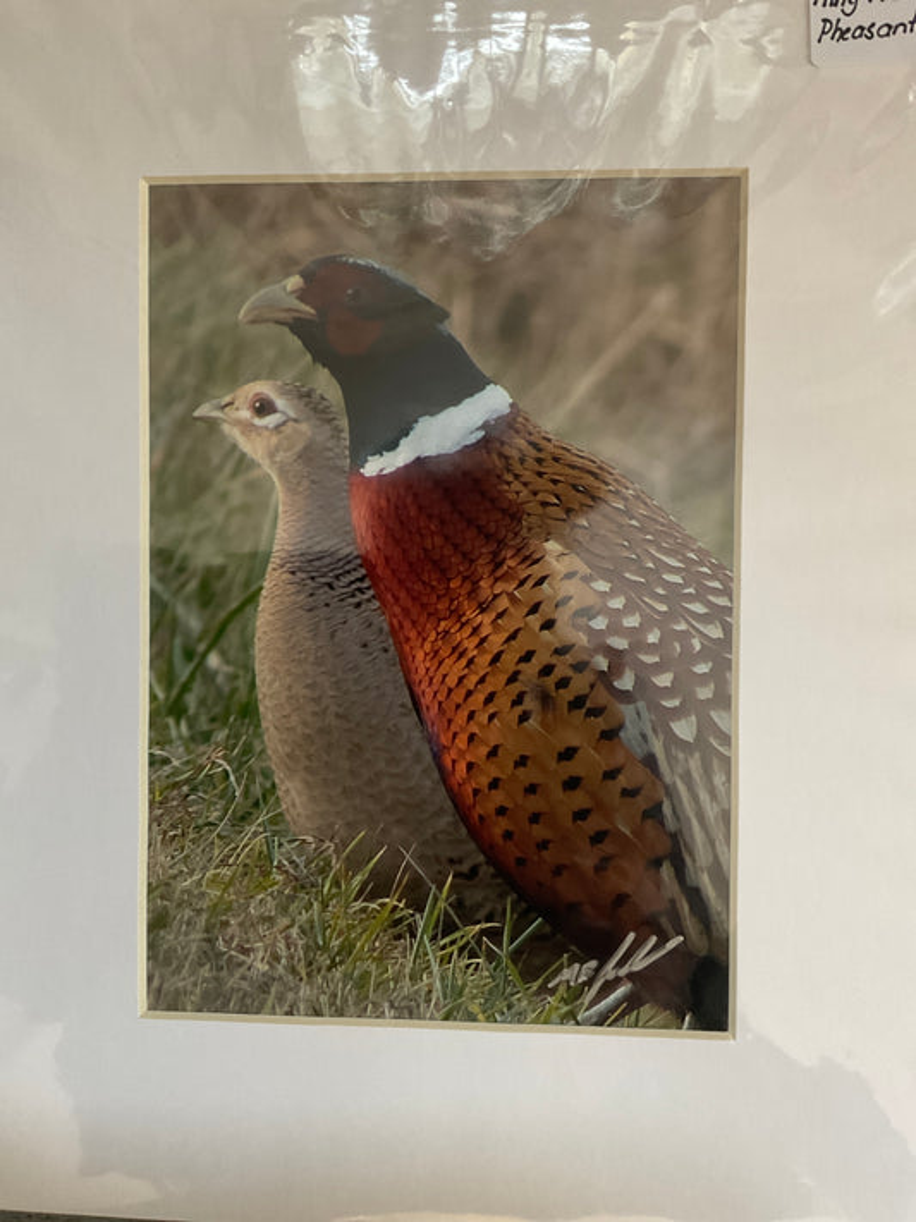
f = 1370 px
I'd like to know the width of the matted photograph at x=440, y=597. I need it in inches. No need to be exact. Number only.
5
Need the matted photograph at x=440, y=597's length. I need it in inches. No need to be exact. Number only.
7
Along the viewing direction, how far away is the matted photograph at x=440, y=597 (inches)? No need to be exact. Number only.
11
